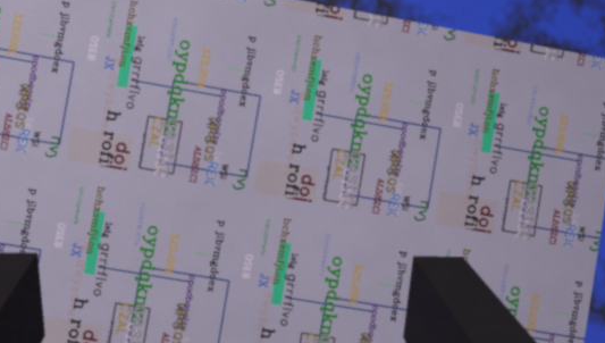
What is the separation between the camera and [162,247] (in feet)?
0.784

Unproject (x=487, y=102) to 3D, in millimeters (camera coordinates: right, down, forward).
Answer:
(74, -27, 264)

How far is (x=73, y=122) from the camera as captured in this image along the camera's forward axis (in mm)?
236

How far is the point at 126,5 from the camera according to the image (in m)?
0.242

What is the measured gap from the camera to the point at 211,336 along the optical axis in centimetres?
24.0

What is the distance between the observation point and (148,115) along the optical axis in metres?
0.241

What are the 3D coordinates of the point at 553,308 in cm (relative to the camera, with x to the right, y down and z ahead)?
(10.1, 5.6, 26.4)

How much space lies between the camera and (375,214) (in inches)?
9.99

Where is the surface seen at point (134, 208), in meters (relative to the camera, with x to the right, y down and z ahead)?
(-0.065, 0.014, 0.238)

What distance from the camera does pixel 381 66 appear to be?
0.257m

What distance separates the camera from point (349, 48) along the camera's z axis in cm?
25.6

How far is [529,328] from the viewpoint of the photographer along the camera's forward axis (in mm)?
261
